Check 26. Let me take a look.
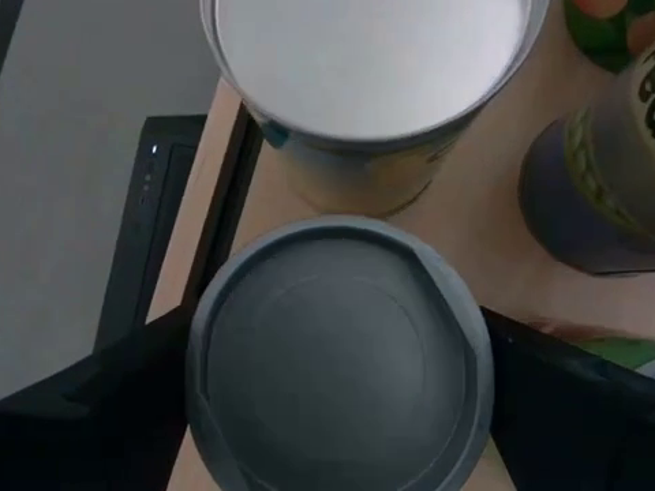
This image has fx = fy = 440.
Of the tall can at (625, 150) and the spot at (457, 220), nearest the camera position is the tall can at (625, 150).
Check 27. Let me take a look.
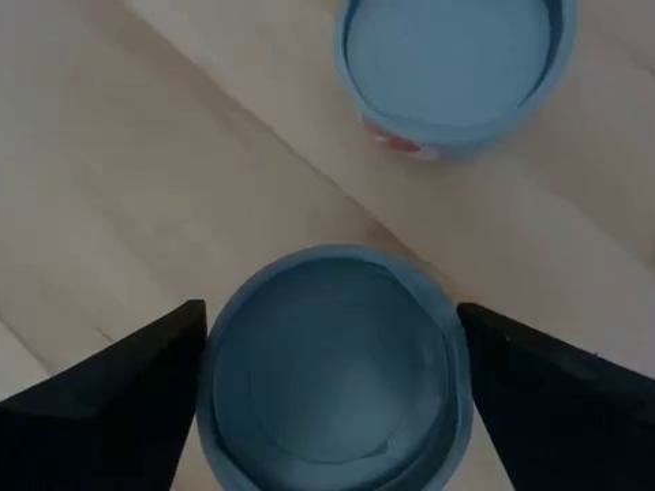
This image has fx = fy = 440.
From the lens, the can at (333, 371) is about 4.2 in away.
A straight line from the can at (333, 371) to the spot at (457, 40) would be 4.3 in long.
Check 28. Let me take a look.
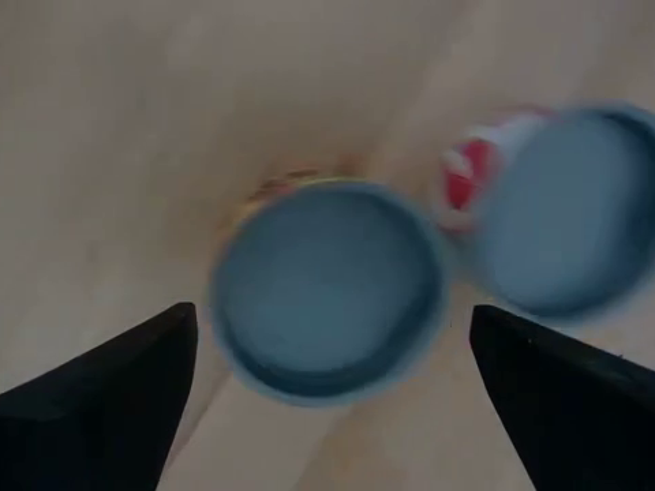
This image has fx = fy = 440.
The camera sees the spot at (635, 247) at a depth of 5.5 in.
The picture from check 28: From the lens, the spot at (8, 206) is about 4.9 in away.
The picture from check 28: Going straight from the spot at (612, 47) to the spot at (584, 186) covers 2.1 in.
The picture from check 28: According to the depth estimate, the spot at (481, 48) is 5.6 in from the camera.
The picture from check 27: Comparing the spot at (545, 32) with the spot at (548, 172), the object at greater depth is the spot at (548, 172).
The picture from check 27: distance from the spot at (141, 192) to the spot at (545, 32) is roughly 6.1 in
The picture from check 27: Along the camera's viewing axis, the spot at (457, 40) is 5.5 in out.
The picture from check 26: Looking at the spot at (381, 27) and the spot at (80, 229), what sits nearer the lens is the spot at (381, 27).
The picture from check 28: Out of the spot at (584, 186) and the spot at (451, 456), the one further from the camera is the spot at (451, 456).
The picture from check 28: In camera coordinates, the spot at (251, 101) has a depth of 5.2 in.
